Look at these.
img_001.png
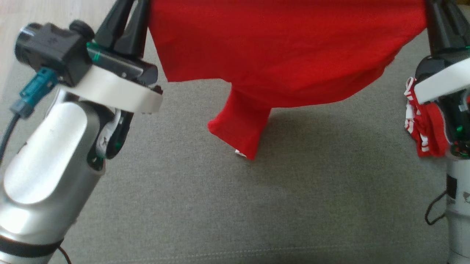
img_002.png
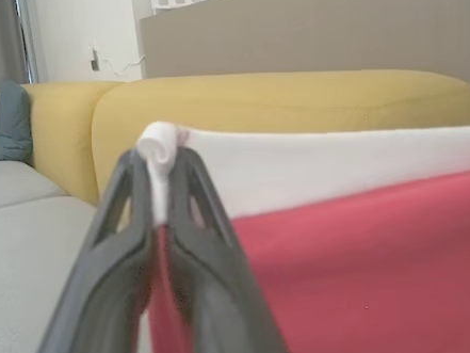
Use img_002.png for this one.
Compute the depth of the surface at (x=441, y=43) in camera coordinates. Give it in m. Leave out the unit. 0.9
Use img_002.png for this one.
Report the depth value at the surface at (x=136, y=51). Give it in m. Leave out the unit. 1.9
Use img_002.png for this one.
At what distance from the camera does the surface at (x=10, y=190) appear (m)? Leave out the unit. 1.7
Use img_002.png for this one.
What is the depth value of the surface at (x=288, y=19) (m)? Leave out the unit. 1.2
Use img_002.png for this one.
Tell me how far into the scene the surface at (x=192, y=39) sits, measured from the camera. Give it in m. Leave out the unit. 1.6
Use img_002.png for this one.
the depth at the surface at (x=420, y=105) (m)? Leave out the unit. 0.7
